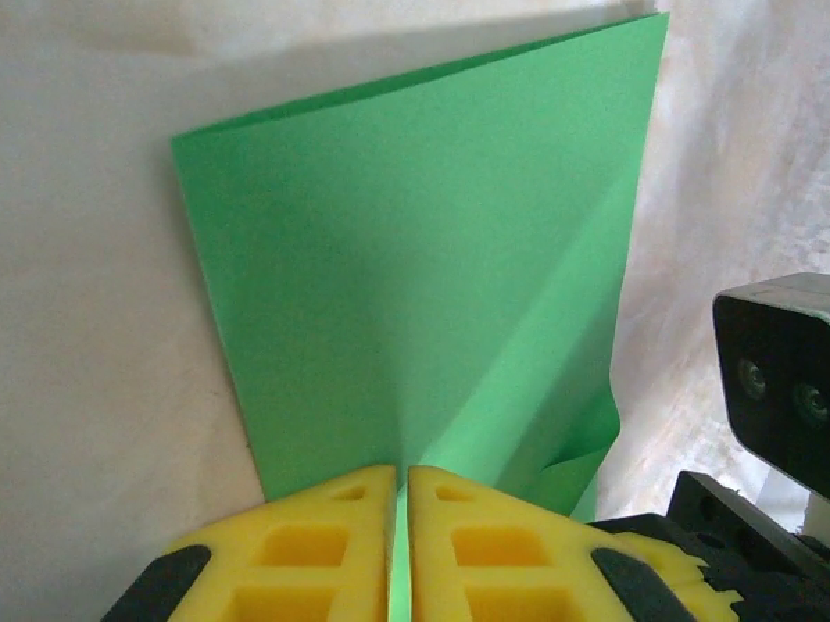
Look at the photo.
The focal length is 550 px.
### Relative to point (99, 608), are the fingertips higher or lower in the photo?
Higher

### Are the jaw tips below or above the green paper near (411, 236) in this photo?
Below

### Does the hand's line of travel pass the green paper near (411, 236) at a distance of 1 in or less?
No

